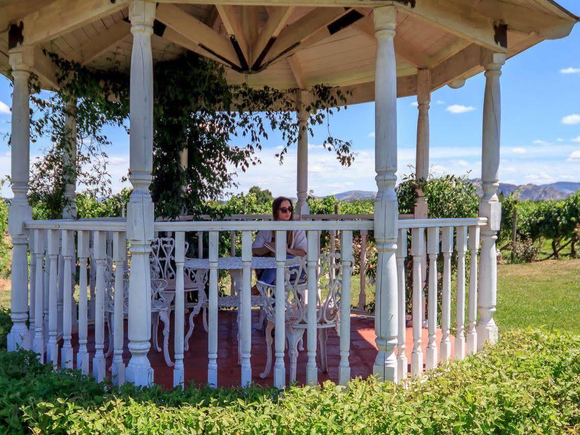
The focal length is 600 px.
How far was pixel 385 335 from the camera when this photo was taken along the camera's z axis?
3999mm

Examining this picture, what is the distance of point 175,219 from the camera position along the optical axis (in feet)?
20.8

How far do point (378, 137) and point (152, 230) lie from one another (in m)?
1.59

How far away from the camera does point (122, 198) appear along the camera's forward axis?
6.87 meters

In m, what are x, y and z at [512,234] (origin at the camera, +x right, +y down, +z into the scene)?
(6.01, 0.46, 16.98)

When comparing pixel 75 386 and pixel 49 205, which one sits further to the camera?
pixel 49 205

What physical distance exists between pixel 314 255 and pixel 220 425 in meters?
1.24

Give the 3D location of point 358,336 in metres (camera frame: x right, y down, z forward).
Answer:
(0.67, 1.20, 6.11)

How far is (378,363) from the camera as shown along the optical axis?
4.02 m

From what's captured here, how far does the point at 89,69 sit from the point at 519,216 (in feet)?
49.9

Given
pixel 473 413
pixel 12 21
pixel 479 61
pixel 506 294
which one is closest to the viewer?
pixel 473 413

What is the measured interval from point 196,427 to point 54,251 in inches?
78.3

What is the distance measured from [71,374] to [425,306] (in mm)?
4675

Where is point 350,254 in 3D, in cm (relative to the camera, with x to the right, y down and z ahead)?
(38, 24, 389)

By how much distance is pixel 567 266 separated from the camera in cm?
1508

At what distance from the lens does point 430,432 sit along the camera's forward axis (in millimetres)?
3315

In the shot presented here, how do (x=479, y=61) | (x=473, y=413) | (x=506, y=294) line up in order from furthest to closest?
(x=506, y=294) → (x=479, y=61) → (x=473, y=413)

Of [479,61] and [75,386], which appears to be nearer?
[75,386]

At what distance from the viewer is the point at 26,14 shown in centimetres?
455

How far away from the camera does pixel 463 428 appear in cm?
341

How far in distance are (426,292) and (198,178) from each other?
116 inches

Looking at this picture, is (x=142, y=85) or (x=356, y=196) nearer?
(x=142, y=85)

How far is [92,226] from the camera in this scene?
3.98 metres
